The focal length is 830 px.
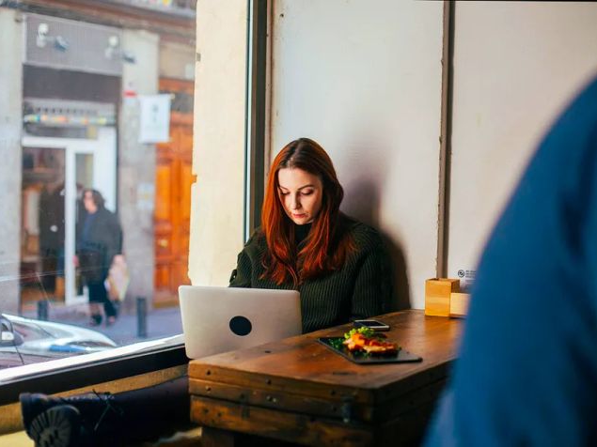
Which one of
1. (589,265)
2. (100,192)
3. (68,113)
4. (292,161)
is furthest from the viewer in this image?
(100,192)

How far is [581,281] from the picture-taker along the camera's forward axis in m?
0.69

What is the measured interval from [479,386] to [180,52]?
23.7 ft

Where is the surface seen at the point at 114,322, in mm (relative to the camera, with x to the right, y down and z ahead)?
(-1416, 762, 6335)

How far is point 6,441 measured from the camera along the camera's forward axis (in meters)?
2.55

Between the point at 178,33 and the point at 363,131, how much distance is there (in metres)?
4.43

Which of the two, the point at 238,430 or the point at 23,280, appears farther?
the point at 23,280

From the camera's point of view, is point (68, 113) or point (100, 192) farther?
point (100, 192)

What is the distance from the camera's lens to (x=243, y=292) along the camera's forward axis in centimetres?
267

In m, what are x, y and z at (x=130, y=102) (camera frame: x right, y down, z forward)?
(-1.64, -1.17, 8.01)

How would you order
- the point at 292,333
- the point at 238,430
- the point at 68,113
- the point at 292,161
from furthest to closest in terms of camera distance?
the point at 68,113, the point at 292,161, the point at 292,333, the point at 238,430

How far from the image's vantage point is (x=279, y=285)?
330cm

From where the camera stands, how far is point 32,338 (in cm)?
314

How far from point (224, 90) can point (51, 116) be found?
180 cm

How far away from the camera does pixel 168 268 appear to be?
8.87m

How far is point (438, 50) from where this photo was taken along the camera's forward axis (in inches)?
126

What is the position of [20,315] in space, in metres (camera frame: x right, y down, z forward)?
(-1.05, 0.35, 3.11)

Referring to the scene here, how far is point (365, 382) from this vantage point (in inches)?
76.2

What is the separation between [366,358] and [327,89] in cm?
168

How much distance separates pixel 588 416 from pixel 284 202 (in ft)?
8.87

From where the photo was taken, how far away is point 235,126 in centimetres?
380

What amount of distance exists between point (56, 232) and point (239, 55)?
3.74 feet

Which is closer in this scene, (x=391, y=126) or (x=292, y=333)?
(x=292, y=333)
